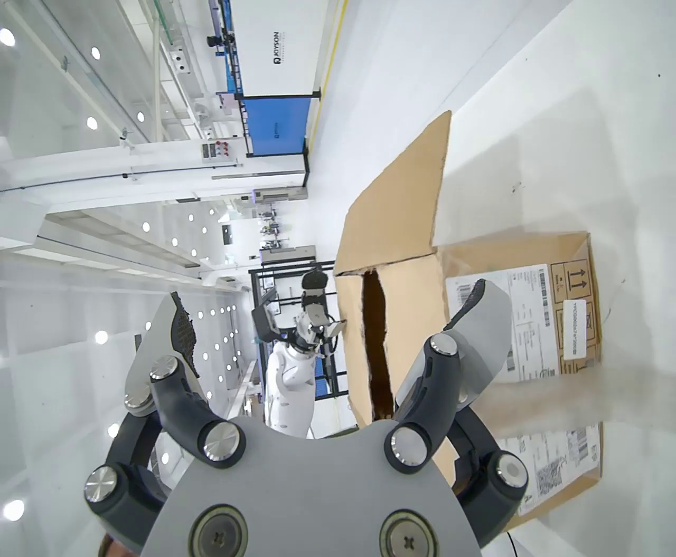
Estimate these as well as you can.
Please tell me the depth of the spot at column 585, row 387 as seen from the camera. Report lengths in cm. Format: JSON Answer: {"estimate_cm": 20.8}
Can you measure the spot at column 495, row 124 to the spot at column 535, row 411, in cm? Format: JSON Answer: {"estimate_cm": 30.3}
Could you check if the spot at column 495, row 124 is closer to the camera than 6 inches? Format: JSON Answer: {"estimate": false}
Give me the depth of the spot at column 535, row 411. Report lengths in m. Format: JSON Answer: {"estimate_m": 0.198}
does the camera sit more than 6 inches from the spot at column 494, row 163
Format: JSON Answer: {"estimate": true}
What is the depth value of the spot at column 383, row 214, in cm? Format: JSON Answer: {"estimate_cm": 28.4}
